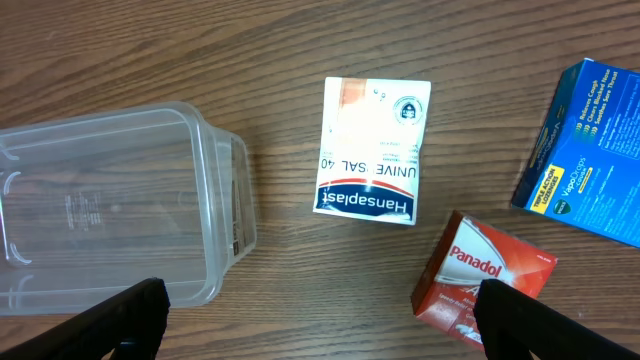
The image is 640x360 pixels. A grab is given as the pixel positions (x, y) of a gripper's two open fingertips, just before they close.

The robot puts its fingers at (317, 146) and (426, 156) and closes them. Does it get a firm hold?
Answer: Yes

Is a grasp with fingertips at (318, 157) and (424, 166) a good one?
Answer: Yes

